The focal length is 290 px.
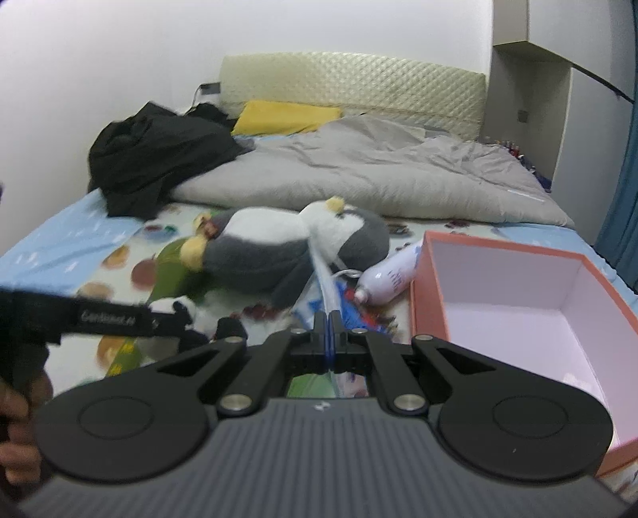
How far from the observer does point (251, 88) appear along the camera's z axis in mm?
1768

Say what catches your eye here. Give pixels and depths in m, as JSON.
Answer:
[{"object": "bottle", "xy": [388, 279], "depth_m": 0.422}, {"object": "open pink box", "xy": [518, 302], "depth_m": 0.418}, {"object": "grey duvet", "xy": [379, 175], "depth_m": 0.705}, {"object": "bed", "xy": [80, 222], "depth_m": 0.619}, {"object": "black garment", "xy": [159, 155], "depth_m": 0.682}]

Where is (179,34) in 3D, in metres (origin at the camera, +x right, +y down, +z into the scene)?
(-1.096, -1.595, 1.611)

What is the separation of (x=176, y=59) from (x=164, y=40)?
195mm

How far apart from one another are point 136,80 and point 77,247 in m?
1.560

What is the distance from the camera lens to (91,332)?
111mm

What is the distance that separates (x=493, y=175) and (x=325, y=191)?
744 millimetres

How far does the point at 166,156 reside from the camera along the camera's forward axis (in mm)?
698

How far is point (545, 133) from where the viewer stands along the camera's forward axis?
1.479 metres

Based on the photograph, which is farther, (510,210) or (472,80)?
(472,80)

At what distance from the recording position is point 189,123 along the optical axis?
82.8 centimetres

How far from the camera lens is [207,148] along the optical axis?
80.3 cm

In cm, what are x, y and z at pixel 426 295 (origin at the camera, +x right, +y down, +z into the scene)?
(12.0, 5.9, 33.0)

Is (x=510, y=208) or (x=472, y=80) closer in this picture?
(x=510, y=208)

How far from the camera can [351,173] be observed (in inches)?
29.01

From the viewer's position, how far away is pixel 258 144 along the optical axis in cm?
119.8

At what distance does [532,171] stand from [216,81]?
228.0 centimetres

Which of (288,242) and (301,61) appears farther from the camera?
(301,61)
